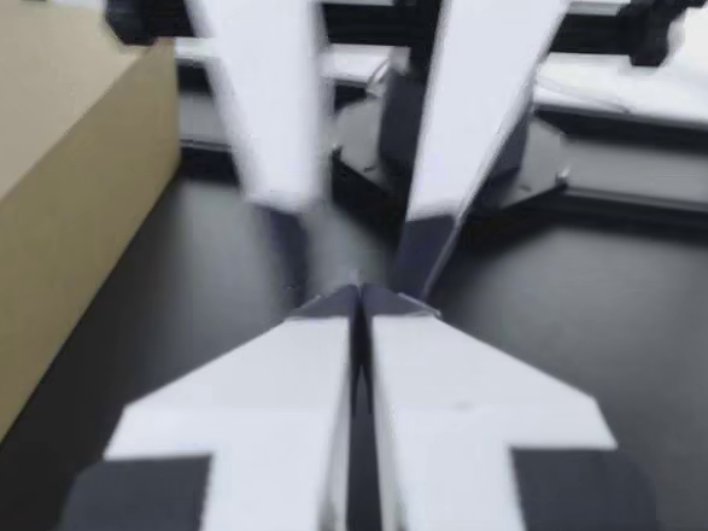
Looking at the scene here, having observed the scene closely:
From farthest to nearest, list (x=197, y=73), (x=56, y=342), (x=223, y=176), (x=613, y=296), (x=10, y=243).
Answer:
(x=197, y=73) > (x=223, y=176) > (x=613, y=296) > (x=56, y=342) > (x=10, y=243)

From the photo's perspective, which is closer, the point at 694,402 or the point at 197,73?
the point at 694,402

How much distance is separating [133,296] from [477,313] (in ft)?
0.747

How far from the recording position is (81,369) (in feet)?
1.483

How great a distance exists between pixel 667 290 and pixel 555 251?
3.33 inches

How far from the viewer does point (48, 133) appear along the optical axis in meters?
0.423

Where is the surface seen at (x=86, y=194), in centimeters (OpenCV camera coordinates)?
(-16.1, -4.2, 46.6)

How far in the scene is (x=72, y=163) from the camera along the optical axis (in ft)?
1.446

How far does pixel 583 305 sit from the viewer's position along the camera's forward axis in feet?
1.740

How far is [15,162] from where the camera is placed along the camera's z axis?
0.395 metres

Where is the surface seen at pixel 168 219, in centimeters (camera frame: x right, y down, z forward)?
(-13.9, -3.5, 58.2)

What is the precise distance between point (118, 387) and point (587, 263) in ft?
1.118

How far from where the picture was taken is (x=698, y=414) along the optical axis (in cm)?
45.5

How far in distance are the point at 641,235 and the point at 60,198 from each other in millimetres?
426

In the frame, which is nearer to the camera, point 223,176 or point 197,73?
point 223,176

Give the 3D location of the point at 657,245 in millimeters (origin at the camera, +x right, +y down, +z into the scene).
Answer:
(237, -16, 595)

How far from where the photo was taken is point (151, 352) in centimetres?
46.5

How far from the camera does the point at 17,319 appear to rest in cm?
40.4

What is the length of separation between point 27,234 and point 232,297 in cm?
14.8

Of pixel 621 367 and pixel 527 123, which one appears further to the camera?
pixel 527 123

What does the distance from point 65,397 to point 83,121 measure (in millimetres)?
158

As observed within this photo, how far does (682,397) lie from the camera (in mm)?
466

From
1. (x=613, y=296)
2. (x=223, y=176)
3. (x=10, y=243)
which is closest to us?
(x=10, y=243)
